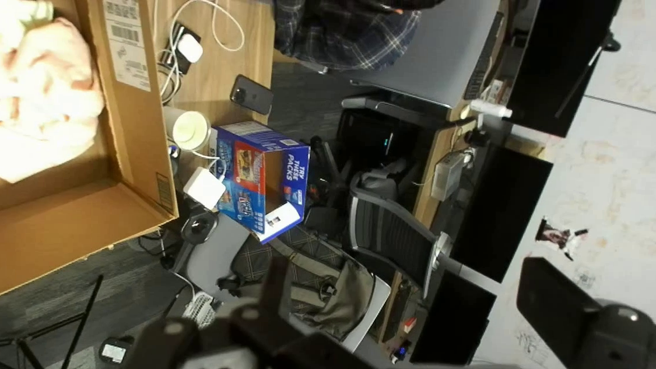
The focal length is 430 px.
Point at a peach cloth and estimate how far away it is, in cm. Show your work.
Pixel: (24, 123)
Opposite edges: (8, 47), (40, 171)
Size in pixels = √((40 - 8)² + (171 - 47)²) = 128 px
Real size ≈ 24.1 cm
Distance from the camera = focal length · real size / size in pixels = 430 · 24.1 / 128 = 81.0 cm
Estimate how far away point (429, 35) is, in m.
1.64
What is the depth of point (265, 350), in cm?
9.9
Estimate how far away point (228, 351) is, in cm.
11.0
